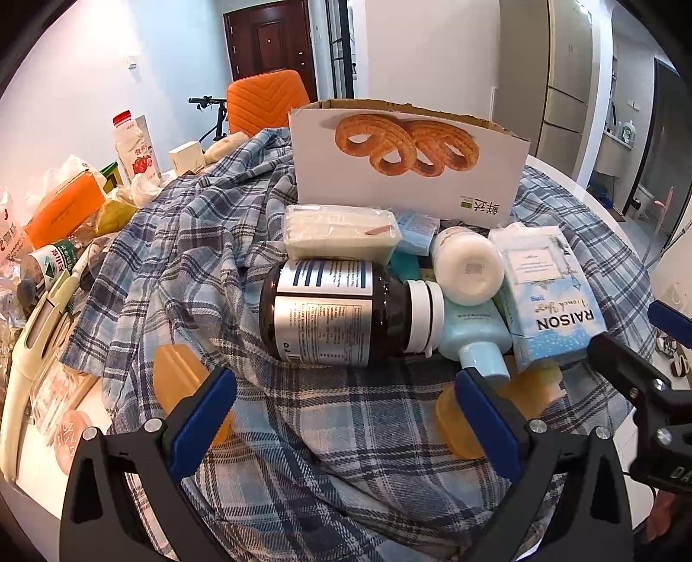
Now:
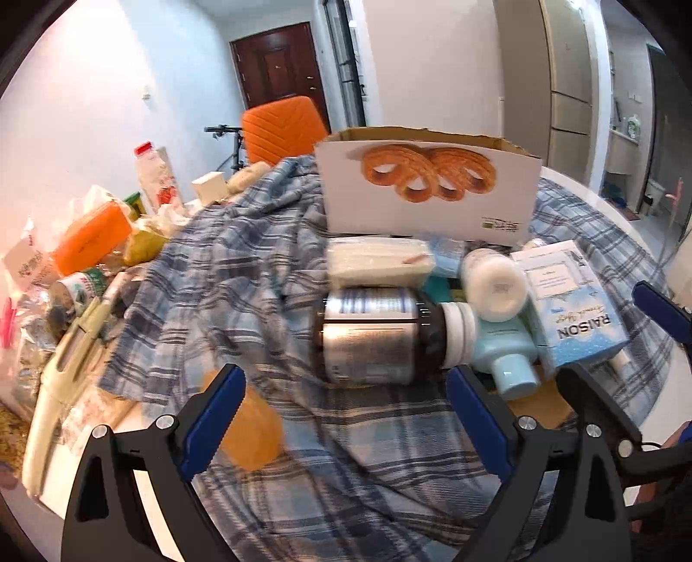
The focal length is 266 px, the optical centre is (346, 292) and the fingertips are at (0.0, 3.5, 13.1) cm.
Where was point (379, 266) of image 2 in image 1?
[340, 236]
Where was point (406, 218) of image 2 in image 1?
[380, 192]
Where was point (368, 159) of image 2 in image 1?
[343, 128]
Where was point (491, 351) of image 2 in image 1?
[459, 336]
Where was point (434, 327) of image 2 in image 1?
[398, 307]
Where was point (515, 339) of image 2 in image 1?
[487, 325]
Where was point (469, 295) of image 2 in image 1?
[439, 274]
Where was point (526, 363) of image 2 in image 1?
[497, 353]
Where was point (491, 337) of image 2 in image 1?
[461, 322]
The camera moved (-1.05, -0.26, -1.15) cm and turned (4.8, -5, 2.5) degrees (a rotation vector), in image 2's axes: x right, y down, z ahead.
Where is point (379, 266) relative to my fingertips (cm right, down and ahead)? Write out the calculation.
Same point in image 1: (340, 236)
Lens distortion: small
Without the rotation = (340, 236) rotated by (-4.8, 5, -2.5) degrees = (361, 259)
Disparity in x = 361 − 379 = -18 px
Pixels from centre = 361 − 346 = 15 px
Depth = (focal length × move right − pixels from centre × move ahead) ÷ disparity = (266 × (-1.05) − 15 × (-1.15)) ÷ (-18) = (-279.3 − (-17.25)) ÷ (-18) = -262.05 ÷ (-18) = 14.6 cm
Right of the camera = (x − centre x) × depth ÷ focal length = (379 − 346) × 14.6 ÷ 266 = 1.8 cm
Down from the camera = (y − centre y) × depth ÷ focal length = (266 − 292) × 14.6 ÷ 266 = -1.4 cm
Offset = (right, down, depth) − fingertips = (1.8, -1.4, 14.6) − (0.0, 3.5, 13.1) = (1.8, -4.9, 1.5) cm
Between the fingers? no
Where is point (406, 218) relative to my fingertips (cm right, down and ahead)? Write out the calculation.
Same point in image 1: (380, 192)
Lens distortion: small
Without the rotation = (380, 192) rotated by (-4.8, 5, -2.5) degrees = (399, 214)
Disparity in x = 399 − 406 = -7 px, too small to triangulate
Depth ≈ 24.2 cm
Right of the camera ≈ 5.7 cm
Down from the camera ≈ -7.0 cm
Offset = (right, down, depth) − fingertips = (5.7, -7.0, 24.2) − (0.0, 3.5, 13.1) = (5.7, -10.5, 11.1) cm
Between the fingers? no
